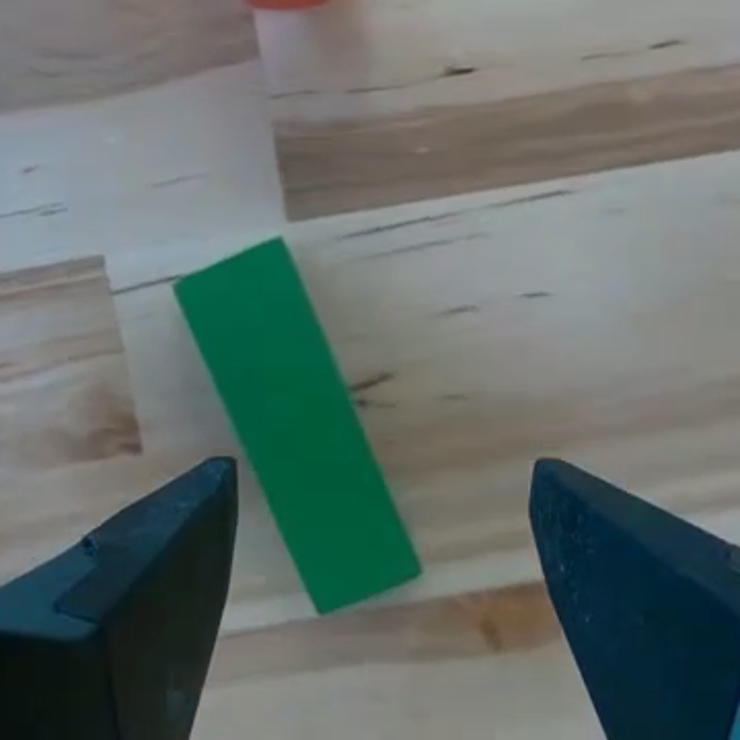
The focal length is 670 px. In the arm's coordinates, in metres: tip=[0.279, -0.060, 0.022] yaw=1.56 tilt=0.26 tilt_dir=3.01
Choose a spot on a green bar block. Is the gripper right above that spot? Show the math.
Green bar block: pixel (299, 428)
Where the gripper would land: (382, 457)
Gap right in the picture ~ -0.017 m
Gap up in the picture ~ 0.006 m
Picture right, in the arm's axes = (cos(yaw), sin(yaw)) = (cos(1.56), sin(1.56)) = (0.011, 1.000)
Picture up, in the arm's axes = (-sin(yaw), cos(yaw)) = (-1.000, 0.011)
Move = gap right * picture right + gap up * picture up = -0.017 * (0.011, 1.000) + 0.006 * (-1.000, 0.011) = (-0.006, -0.017) m
Goal = tip + move = (0.279, -0.060) + (-0.006, -0.017) = (0.273, -0.077) m
Length of the move = sqrt((-0.006)**2 + (-0.017)**2) = 0.018 m
Lined up (within 0.02 m)? 0.018 < 0.02, so yes
